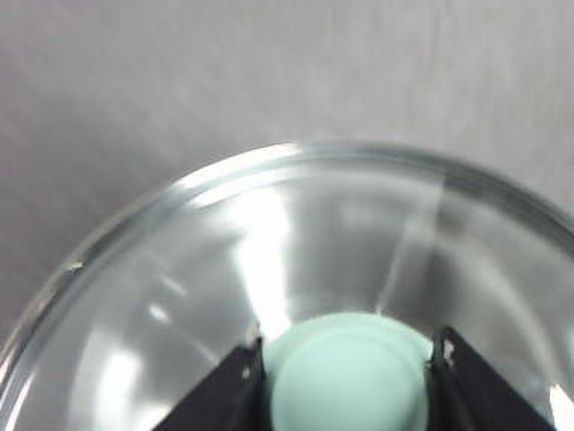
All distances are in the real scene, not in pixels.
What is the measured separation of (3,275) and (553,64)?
35.5 centimetres

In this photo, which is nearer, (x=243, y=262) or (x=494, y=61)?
(x=243, y=262)

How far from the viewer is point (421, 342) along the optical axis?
0.374ft

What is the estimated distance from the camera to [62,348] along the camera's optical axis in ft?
0.539

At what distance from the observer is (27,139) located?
1.402ft

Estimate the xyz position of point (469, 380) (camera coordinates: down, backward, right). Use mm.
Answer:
(24, -99, 27)

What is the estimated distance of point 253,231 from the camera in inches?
7.39

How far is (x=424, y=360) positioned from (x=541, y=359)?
8.2cm

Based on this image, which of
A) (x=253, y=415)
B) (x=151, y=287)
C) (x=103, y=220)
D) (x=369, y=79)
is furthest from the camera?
(x=369, y=79)

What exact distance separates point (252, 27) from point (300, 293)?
12.00 inches

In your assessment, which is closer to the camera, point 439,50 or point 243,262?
point 243,262

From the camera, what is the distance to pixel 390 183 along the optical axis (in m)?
0.187

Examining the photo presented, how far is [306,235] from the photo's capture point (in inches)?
7.54

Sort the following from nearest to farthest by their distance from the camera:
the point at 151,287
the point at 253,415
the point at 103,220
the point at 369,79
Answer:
1. the point at 253,415
2. the point at 151,287
3. the point at 103,220
4. the point at 369,79

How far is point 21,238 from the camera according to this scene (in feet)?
1.305

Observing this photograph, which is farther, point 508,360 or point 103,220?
point 103,220

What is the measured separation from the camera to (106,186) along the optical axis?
410mm

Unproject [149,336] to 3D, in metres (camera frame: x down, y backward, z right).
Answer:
(0.030, -0.177, -0.034)

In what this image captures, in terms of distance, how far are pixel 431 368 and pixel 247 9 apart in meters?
0.394

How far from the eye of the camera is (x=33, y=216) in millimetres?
404

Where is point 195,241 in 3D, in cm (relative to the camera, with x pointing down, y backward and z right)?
(0.7, -18.2, -2.4)

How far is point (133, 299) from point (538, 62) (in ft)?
1.150

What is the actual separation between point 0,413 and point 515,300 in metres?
0.126
